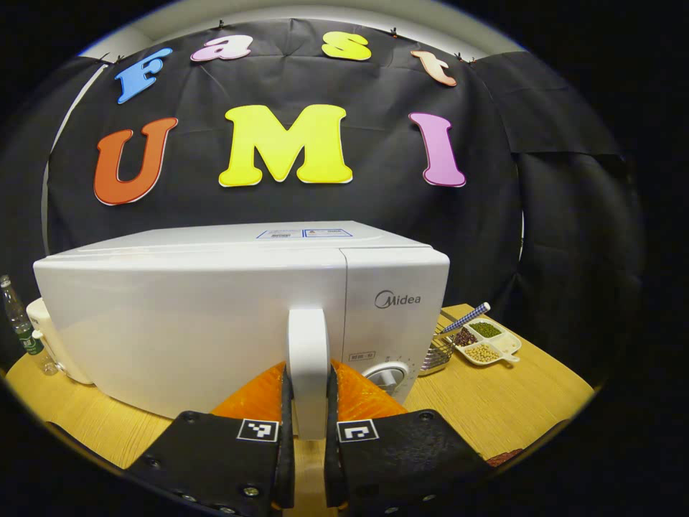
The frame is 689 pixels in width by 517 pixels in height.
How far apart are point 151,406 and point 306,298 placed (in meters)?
0.22

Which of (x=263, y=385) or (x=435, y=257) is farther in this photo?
(x=435, y=257)

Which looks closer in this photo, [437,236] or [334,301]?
[334,301]

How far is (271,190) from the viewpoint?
52.5cm

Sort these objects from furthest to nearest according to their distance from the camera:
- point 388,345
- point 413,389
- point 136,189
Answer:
point 136,189, point 413,389, point 388,345

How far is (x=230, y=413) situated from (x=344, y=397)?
5.5 cm

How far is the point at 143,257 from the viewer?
10.4 centimetres

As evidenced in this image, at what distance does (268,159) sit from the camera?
50.9 cm

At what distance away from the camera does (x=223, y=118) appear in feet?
1.47

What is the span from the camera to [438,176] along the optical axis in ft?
1.99

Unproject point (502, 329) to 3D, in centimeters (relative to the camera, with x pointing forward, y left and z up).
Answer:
(37.9, -34.1, -16.4)

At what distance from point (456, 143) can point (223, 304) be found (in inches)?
31.64

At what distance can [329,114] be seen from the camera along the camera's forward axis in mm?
529

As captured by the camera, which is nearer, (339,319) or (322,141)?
(339,319)

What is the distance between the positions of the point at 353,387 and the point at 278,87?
0.76 metres

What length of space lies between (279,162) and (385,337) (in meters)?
0.54

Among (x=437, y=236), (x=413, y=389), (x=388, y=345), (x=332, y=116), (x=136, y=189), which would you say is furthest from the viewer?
(x=437, y=236)

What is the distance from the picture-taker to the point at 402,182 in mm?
591

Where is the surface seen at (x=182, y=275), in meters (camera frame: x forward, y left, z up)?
(0.100, 0.085, -0.010)

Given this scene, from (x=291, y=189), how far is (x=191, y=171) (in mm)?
269

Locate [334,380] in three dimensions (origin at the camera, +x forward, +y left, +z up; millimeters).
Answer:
(105, 3, -72)

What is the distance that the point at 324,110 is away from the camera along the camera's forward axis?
20.59 inches

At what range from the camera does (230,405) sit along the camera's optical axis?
75 mm
